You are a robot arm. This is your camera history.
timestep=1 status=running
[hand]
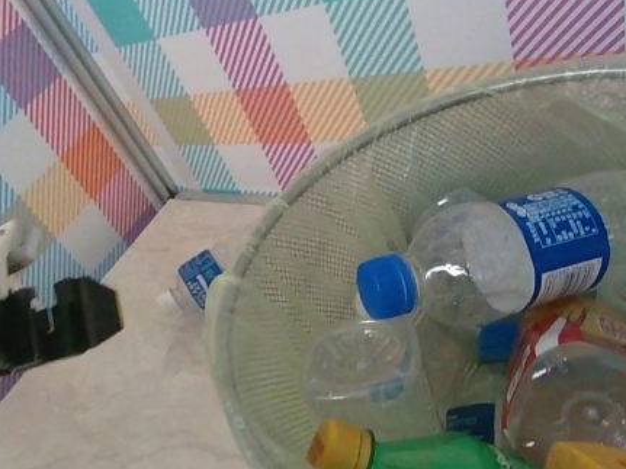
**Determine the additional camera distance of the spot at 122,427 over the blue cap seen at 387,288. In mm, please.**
about 341 mm

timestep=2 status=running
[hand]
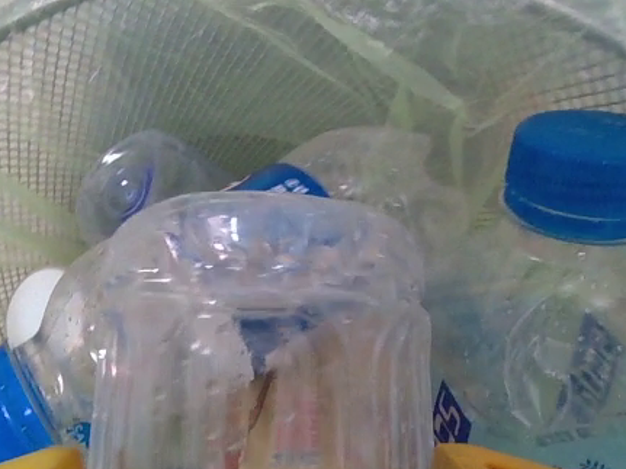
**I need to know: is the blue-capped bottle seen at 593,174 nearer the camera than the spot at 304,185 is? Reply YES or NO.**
YES

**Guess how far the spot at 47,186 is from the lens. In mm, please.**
about 194 mm

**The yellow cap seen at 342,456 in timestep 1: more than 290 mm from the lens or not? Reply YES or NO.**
NO

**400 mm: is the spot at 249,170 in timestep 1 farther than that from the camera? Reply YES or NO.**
YES

